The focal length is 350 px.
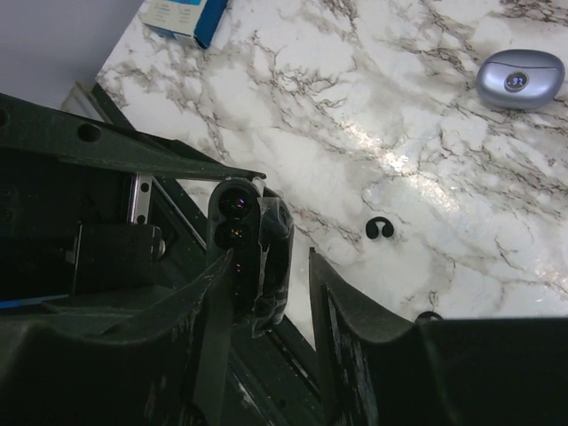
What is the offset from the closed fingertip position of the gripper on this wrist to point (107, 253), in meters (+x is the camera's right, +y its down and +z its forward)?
(-0.094, 0.002, 0.044)

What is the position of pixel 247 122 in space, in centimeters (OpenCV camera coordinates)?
(-4.9, -11.7, 43.9)

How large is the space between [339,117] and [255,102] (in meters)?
0.117

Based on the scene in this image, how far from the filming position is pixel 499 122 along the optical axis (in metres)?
0.311

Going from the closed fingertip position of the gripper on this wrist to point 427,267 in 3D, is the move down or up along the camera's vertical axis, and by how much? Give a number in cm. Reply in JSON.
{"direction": "down", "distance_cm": 2.9}

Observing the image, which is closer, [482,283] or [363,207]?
[482,283]

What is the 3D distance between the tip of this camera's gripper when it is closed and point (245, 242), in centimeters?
1.4

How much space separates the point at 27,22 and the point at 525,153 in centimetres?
67.5

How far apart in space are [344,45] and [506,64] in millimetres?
170

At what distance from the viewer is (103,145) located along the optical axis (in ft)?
0.510

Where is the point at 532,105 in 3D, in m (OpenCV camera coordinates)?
(0.205, -0.091, 0.287)

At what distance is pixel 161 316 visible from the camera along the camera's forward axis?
82mm

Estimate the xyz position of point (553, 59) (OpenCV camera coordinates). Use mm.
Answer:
(215, -125, 277)

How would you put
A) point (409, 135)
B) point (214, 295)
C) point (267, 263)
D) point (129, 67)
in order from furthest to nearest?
point (129, 67) > point (409, 135) > point (267, 263) > point (214, 295)

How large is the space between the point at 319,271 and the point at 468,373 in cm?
8.8

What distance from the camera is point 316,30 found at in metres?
0.412

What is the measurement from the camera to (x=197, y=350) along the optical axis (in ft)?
0.251

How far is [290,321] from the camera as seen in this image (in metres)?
0.376

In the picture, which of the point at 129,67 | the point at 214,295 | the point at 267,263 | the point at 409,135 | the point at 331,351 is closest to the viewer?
the point at 331,351

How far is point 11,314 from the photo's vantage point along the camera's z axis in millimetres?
146

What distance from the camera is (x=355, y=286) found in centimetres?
34.9

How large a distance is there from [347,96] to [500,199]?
0.186 metres

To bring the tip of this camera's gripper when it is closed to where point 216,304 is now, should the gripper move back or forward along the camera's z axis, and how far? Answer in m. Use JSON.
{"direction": "back", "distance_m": 0.048}

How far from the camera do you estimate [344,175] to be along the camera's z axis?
0.370 metres

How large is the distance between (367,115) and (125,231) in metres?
0.271

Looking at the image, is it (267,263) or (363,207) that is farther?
(363,207)

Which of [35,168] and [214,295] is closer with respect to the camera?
[214,295]
